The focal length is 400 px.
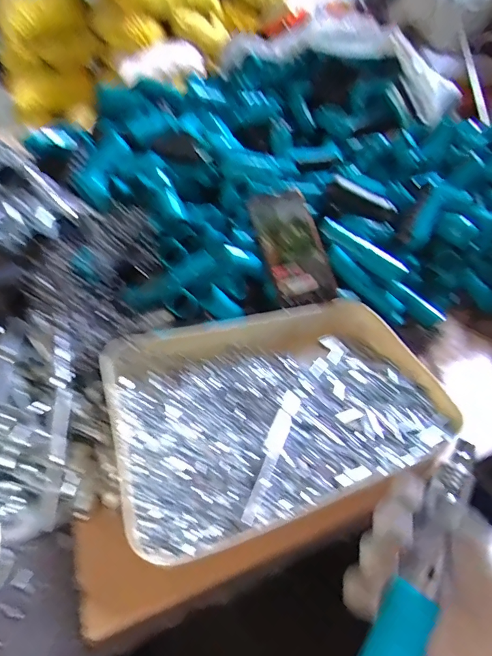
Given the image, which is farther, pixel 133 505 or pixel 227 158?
pixel 227 158

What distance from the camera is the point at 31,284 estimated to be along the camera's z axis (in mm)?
481

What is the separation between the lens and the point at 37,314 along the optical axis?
0.452 metres

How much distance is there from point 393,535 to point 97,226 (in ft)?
1.925

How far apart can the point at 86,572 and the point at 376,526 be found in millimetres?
239

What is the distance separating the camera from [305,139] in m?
0.791

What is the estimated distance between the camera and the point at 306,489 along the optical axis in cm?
33.9

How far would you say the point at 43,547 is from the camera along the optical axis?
34.6 centimetres

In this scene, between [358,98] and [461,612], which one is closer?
[461,612]

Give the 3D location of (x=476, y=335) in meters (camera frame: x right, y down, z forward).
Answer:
(0.325, 0.010, 0.562)

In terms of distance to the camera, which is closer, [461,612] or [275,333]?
[461,612]

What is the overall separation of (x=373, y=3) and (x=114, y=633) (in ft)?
8.943

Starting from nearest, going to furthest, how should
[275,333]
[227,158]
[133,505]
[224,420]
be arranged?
[133,505], [224,420], [275,333], [227,158]

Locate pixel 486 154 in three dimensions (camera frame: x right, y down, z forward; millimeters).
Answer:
(374, -270, 620)

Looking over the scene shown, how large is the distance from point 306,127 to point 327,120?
43 millimetres

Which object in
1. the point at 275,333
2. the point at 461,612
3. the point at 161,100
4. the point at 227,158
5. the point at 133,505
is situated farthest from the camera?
the point at 161,100

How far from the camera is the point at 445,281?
1.947 feet

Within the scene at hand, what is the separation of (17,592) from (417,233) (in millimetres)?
591

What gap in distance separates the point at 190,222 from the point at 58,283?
0.184 m

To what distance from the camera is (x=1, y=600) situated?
313 mm

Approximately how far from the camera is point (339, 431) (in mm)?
385

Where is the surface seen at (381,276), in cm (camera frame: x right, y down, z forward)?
(18.0, -6.8, 53.0)

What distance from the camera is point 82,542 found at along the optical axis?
13.53 inches
